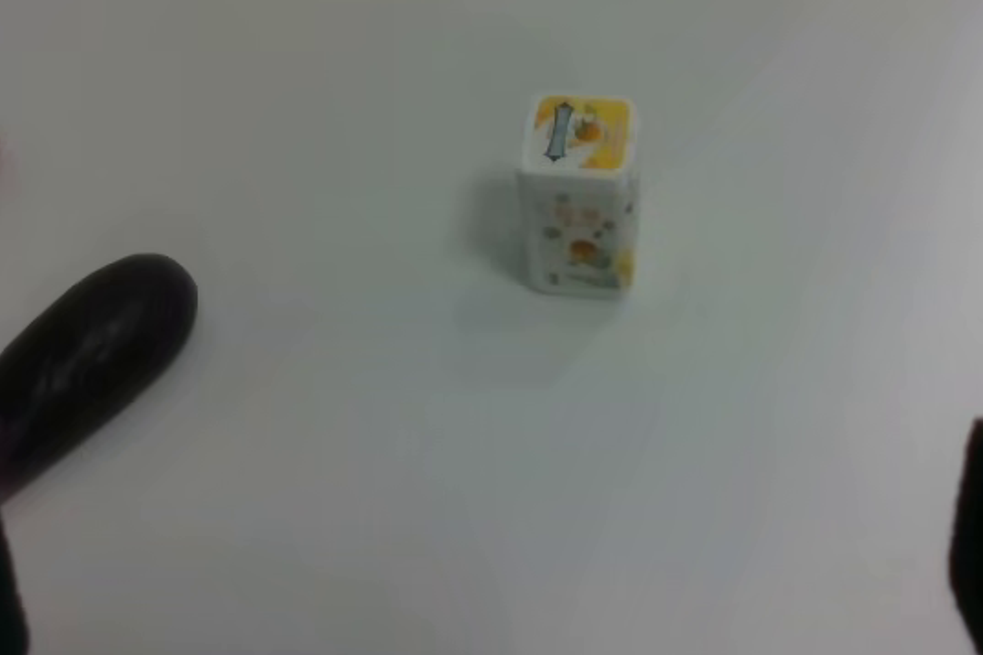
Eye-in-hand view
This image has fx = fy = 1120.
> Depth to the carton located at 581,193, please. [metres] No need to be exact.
0.38 m from the camera.
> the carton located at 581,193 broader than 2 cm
yes
